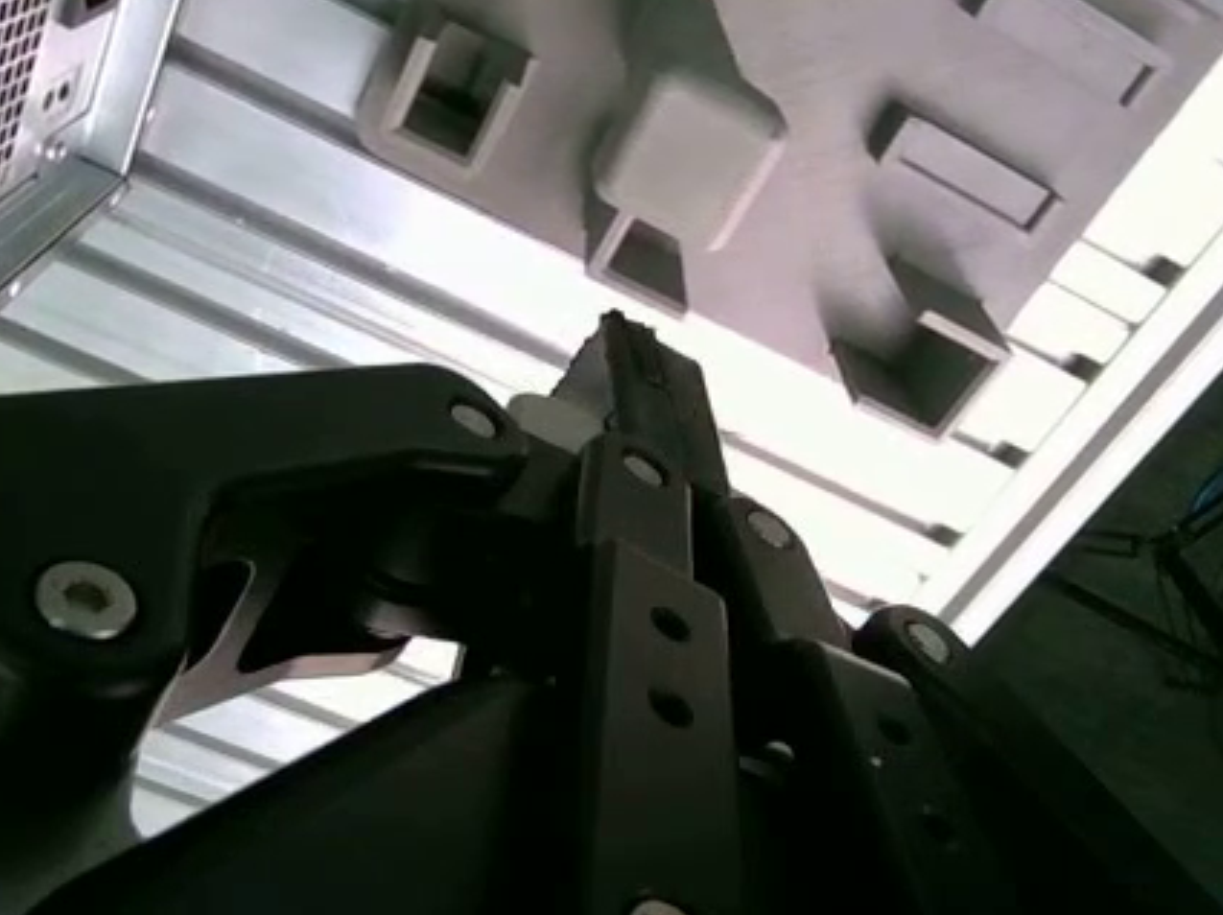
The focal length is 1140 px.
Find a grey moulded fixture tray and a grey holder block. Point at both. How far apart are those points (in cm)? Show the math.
Grey moulded fixture tray: pixel (758, 44), depth: about 33.2 cm
Grey holder block: pixel (953, 352), depth: about 35.9 cm
Gap in the image plane: about 11.0 cm
Depth gap = 35.9 - 33.2 = 2.7 cm
Straight-line distance = sqrt(gap in the image plane^2 + depth gap^2) = sqrt(11.0^2 + 2.7^2) = 11.3 cm
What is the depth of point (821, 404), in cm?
40.3
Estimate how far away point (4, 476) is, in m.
0.081
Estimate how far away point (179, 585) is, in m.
0.079
